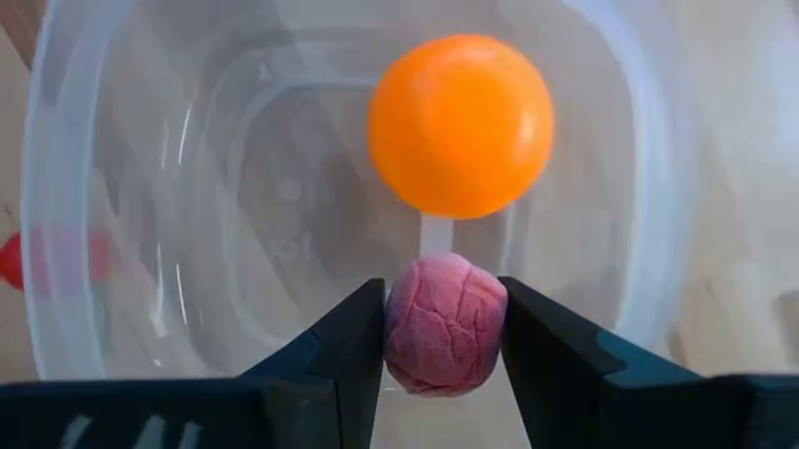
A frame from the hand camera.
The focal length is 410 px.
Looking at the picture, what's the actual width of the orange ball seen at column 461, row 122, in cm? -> 5.1 centimeters
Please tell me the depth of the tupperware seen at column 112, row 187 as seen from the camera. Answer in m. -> 0.146 meters
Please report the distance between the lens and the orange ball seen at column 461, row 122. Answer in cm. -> 10.2 centimeters
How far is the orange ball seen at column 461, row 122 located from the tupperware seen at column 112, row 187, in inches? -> 5.1 inches
